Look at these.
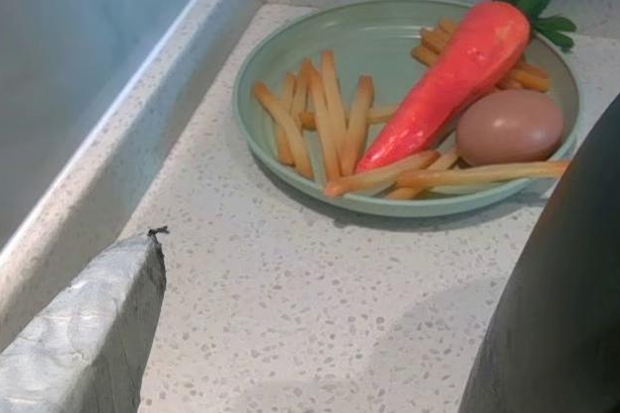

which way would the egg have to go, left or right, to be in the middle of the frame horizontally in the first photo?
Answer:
left
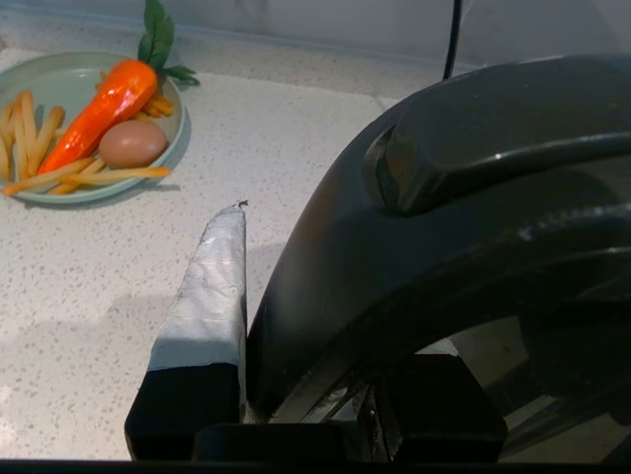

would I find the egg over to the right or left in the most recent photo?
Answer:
left
